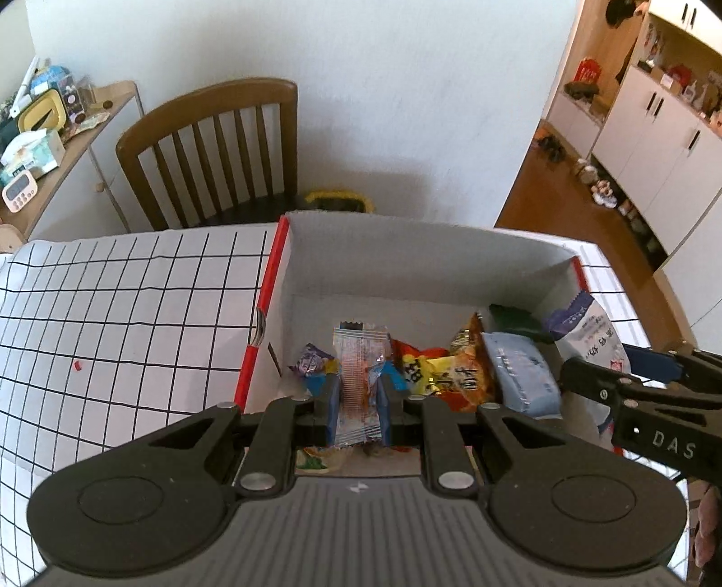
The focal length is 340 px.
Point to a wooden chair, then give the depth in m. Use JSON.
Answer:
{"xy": [212, 149], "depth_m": 0.754}

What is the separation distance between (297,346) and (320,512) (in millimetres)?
280

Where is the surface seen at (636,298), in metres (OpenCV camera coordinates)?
(1.545, -0.010, 1.398)

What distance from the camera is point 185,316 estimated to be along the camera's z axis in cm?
33.5

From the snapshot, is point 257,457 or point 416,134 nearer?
point 257,457

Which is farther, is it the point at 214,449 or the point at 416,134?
the point at 416,134

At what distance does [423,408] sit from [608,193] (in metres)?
2.489

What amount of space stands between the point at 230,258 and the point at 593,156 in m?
2.599

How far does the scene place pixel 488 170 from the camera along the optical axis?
1125 mm

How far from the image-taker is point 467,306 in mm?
364

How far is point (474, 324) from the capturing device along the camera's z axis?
282 mm

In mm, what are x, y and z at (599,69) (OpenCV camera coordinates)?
(1983, -1895, 1719)

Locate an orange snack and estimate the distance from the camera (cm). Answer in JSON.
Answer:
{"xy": [360, 375], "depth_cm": 15.7}

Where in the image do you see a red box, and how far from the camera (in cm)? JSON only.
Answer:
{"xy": [271, 271], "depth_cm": 24.4}

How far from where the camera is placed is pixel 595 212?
176.8cm

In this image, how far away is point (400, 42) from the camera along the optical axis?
0.715m

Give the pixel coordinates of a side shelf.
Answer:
(66, 162)

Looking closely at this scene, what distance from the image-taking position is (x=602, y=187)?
1765 mm

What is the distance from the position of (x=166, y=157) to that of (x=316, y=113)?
45.6cm

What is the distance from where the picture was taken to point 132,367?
11.70 inches

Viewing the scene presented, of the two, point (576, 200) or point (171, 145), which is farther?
point (576, 200)
